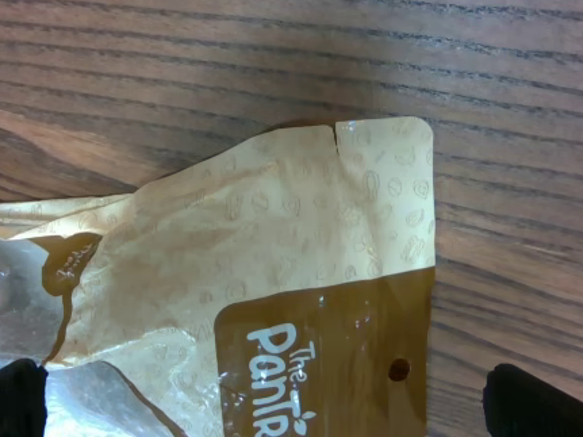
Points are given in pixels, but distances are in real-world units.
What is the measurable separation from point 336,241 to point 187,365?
2.07 inches

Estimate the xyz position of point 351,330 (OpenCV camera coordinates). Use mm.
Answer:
(17, 32, 126)

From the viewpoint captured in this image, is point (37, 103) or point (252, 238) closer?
point (252, 238)

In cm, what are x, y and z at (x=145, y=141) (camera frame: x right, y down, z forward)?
(-4.7, -2.5, 14.1)

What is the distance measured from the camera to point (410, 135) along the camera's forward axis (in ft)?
0.403

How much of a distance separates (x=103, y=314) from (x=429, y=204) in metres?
0.097

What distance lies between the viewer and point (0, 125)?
0.145 meters

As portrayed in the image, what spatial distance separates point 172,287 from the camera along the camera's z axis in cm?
11.4

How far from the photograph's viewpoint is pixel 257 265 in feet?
0.375

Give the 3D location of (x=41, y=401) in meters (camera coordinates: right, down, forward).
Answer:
(-0.054, 0.040, 0.092)

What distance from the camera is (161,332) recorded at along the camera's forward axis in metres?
0.114

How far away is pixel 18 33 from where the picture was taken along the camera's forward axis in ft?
0.448

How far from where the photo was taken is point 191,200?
11.9cm

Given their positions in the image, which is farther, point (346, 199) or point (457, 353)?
point (457, 353)

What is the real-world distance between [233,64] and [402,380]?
11.2 cm

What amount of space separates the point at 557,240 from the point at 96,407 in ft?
0.483

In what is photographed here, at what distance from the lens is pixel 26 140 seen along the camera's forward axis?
145 millimetres

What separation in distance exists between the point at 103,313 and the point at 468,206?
0.110 metres

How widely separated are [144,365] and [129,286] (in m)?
0.023

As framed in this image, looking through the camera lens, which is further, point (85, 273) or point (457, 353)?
point (457, 353)

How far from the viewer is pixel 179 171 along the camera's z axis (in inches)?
5.52
